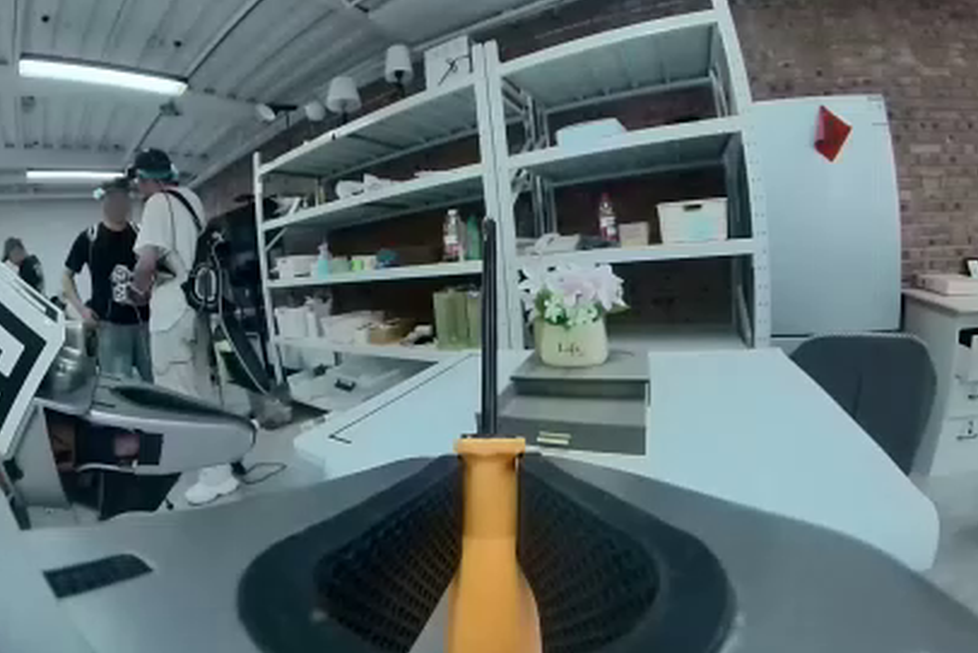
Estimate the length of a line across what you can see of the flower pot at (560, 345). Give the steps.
Actual size ~ 12.7 cm
Opposite edges: (535, 345), (605, 342)
Apparent size = sqrt((605 - 535)**2 + (345 - 342)**2) = 70 px
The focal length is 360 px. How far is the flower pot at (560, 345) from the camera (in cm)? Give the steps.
Distance = focal length * actual size / apparent size = 360 * 12.7 / 70 = 65.3 cm
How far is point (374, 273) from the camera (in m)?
1.901
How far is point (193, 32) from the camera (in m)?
1.870
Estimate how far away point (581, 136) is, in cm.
131.9
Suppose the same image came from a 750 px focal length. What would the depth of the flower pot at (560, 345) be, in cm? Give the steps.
Distance = focal length * actual size / apparent size = 750 * 12.7 / 70 = 136.1 cm
